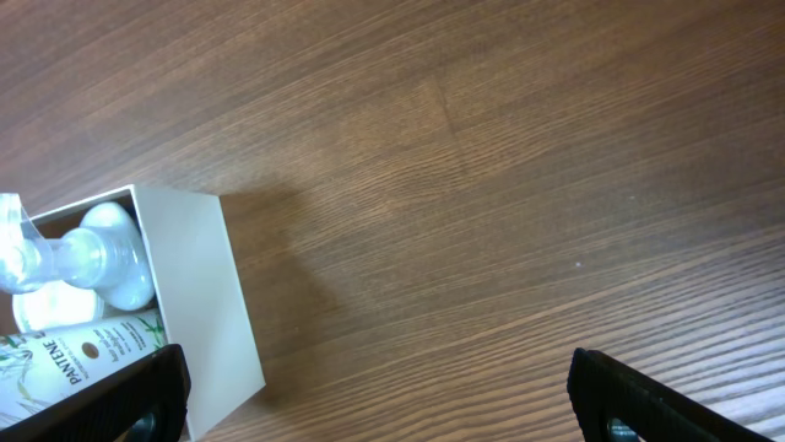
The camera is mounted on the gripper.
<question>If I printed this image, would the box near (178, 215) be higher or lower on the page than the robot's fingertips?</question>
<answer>Higher</answer>
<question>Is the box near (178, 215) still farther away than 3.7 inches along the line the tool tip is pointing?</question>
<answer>Yes</answer>
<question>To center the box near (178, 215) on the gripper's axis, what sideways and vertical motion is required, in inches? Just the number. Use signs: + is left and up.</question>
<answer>+6.6, -2.2</answer>
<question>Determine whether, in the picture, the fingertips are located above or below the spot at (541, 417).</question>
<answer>Above</answer>
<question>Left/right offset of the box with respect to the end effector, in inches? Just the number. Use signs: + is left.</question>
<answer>+6.6</answer>
